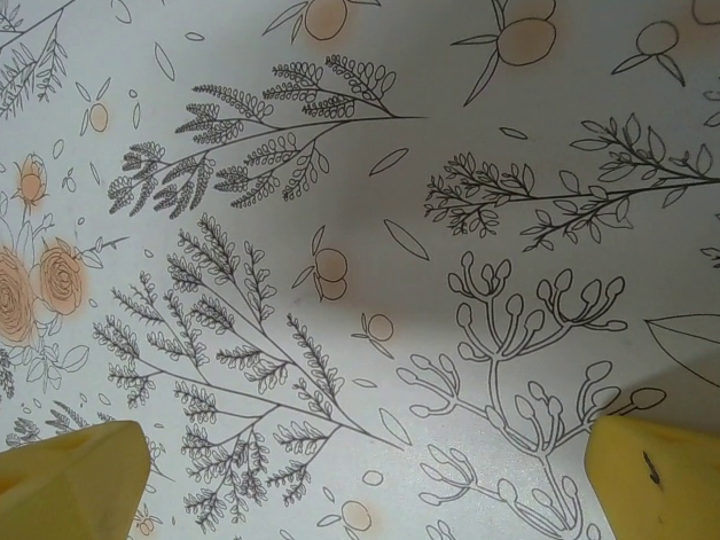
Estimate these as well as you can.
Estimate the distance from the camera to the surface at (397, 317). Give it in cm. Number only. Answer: 10.8
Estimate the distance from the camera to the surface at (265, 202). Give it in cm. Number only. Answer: 12.2
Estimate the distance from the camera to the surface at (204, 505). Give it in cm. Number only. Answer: 15.0
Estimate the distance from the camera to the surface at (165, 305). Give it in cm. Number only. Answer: 14.5
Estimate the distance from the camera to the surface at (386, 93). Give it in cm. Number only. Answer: 10.2
